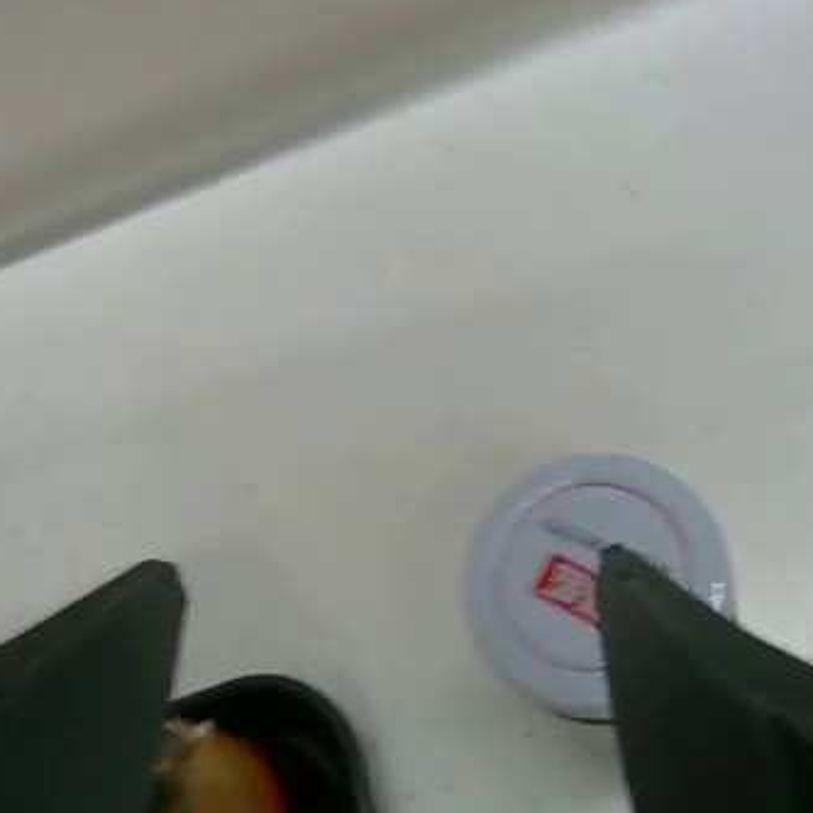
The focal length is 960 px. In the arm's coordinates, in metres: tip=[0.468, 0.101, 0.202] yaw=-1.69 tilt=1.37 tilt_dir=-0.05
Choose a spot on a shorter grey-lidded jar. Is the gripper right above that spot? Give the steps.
Shorter grey-lidded jar: at (531, 572)
Spot straight below the gripper: (529, 699)
Error right in the picture: about 0.003 m
Error up in the picture: about 0.030 m
Picture right, in the arm's axes = (cos(yaw), sin(yaw)) = (cos(-1.69), sin(-1.69)) = (-0.119, -0.993)
Picture up, in the arm's axes = (-sin(yaw), cos(yaw)) = (0.993, -0.119)
Move = error right * picture right + error up * picture up = 0.003 * (-0.119, -0.993) + 0.030 * (0.993, -0.119) = (0.029, -0.007) m
New position = tip + move = (0.468, 0.101) + (0.029, -0.007) = (0.497, 0.094) m
Length of the move = sqrt(0.029^2 + (-0.007)^2) = 0.030 m
Lined up (within 0.02 m)? 0.030 >= 0.02, so no
